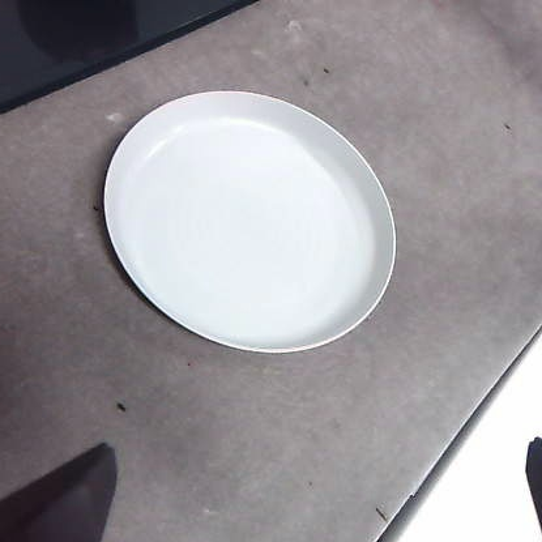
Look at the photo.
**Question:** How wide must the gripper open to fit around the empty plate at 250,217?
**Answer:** About 0.189 m across.

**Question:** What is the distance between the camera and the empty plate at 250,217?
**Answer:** Depth: 0.389 m.

